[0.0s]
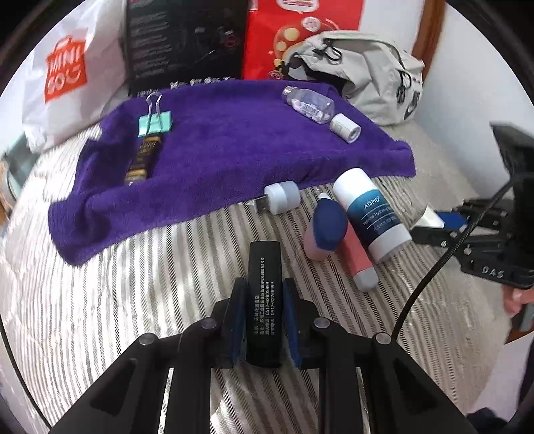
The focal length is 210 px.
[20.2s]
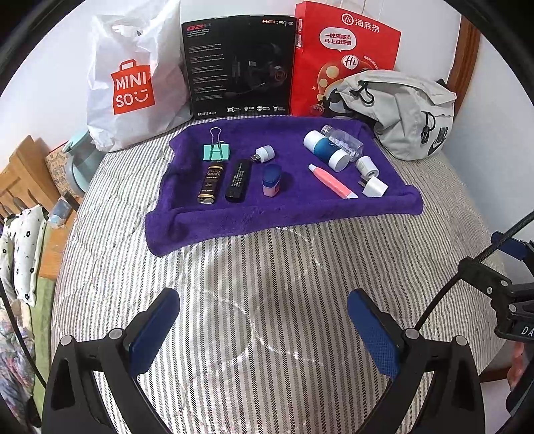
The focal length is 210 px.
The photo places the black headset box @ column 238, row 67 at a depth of 29.9 centimetres.
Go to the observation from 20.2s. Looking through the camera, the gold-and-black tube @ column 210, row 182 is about 27.2 centimetres away.
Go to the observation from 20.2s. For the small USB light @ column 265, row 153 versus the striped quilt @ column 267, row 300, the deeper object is the small USB light.
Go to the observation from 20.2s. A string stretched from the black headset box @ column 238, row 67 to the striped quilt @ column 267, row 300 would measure 40.4 centimetres.
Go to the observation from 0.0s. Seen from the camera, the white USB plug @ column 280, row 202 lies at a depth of 14.8 centimetres.
